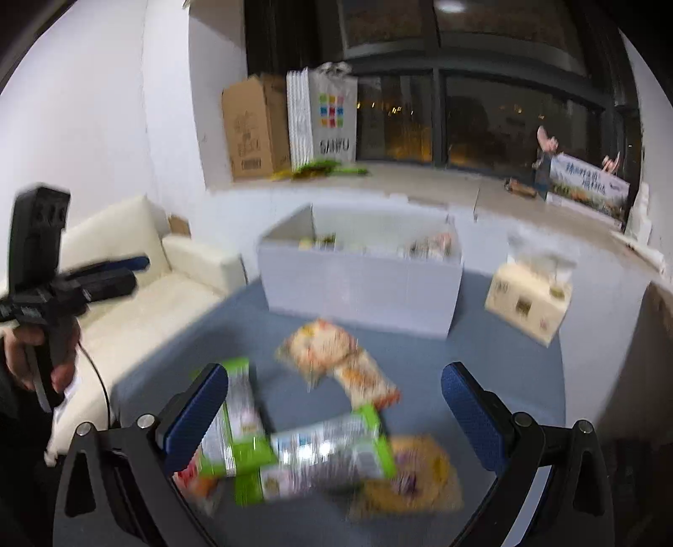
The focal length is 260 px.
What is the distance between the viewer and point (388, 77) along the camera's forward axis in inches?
30.11

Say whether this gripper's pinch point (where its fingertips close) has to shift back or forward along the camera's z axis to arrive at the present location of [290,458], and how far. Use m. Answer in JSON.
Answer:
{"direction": "forward", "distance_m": 0.068}

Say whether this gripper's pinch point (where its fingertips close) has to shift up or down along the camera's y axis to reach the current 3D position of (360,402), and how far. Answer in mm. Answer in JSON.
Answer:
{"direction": "down", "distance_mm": 80}

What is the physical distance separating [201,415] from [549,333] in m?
0.413

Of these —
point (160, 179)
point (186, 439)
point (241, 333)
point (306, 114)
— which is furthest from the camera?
point (160, 179)

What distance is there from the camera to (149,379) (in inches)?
11.61

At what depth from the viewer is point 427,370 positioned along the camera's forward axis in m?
0.292

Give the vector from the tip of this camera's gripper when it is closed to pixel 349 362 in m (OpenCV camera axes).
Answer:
(0.020, 0.048, 0.167)

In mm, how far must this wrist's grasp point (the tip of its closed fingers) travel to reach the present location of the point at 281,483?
146

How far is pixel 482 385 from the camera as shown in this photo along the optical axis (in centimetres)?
26.0

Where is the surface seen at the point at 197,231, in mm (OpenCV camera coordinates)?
(-613, -275, 1046)

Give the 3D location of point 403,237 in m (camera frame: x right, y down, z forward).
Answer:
(0.137, -0.104, 0.475)

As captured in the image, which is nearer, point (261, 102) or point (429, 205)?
point (429, 205)

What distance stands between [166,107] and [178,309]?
0.882 m

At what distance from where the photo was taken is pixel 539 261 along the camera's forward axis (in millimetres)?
285

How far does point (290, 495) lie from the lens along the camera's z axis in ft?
0.565

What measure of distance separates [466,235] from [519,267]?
154 mm

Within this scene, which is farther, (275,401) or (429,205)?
(429,205)

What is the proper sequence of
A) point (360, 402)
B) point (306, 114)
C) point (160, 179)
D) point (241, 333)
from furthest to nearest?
point (160, 179)
point (306, 114)
point (241, 333)
point (360, 402)

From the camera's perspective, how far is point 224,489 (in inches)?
7.03

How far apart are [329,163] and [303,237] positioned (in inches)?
14.77

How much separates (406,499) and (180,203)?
1.301 meters

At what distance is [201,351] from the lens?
34.4cm

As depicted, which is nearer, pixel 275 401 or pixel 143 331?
pixel 275 401

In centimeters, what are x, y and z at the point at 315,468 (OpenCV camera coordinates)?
(-1.4, 15.3, 18.6)

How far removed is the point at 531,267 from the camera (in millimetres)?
304

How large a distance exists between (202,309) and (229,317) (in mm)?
544
